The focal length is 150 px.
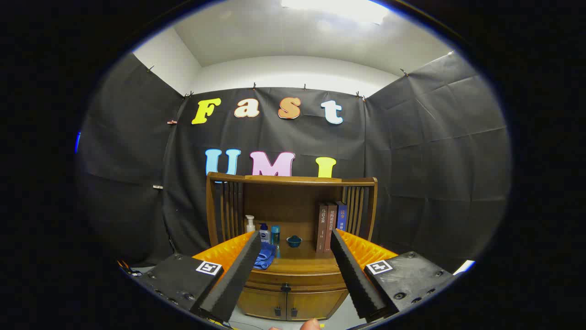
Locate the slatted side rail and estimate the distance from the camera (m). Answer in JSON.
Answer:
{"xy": [359, 211], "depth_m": 0.531}

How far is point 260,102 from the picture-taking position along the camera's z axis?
47.25 inches

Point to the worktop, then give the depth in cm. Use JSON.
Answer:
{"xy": [300, 262], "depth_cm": 49.8}

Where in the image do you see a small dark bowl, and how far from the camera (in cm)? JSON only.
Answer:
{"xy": [294, 240], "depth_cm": 64.4}

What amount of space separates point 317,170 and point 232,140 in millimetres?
749

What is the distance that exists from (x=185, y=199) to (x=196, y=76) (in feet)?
5.971

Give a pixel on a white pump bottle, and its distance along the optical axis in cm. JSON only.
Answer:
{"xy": [250, 224], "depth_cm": 63.0}

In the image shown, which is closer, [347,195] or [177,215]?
[347,195]

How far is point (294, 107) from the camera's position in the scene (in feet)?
3.992

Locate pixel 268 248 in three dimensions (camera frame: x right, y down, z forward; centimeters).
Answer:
(-11.3, 35.6, 52.4)

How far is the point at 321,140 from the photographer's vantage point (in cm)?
118.9

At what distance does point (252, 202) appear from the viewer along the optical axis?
76.8 centimetres

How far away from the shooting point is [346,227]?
59.6cm

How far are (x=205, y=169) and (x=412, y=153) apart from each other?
156.2 cm

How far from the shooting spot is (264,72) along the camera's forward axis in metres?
1.315

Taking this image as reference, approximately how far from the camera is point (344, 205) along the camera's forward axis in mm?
600

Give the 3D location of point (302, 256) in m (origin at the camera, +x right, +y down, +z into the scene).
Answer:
(0.027, 0.425, 0.553)

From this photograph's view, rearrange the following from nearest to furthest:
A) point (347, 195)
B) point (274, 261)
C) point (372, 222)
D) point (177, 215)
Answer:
1. point (372, 222)
2. point (274, 261)
3. point (347, 195)
4. point (177, 215)

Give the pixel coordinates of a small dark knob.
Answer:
(285, 288)

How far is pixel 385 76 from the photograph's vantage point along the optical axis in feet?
4.708

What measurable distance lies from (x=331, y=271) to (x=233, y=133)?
1251 millimetres

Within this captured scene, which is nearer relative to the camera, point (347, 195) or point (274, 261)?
point (274, 261)

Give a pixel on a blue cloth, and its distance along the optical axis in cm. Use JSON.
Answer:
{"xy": [265, 256], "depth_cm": 45.1}
